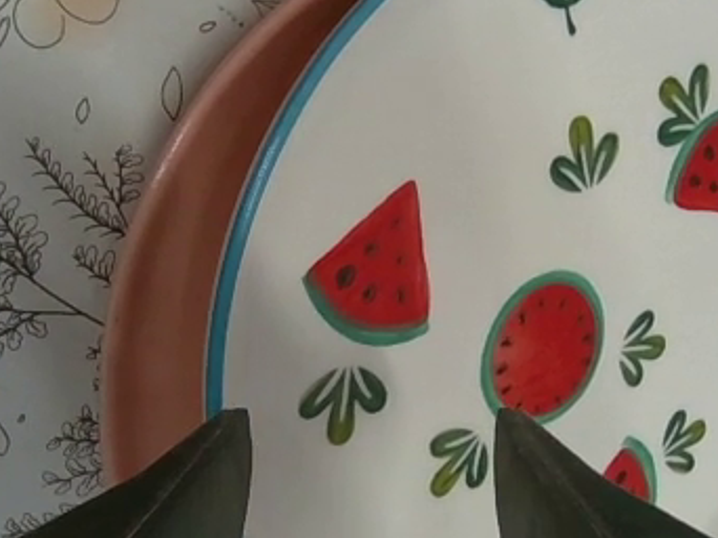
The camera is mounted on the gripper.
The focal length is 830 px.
To bring the tool in line with the plate at (555, 185), nudge it right.
In the pointing direction, the distance still to close between the jaws and the plate at (555, 185) is 69 mm.
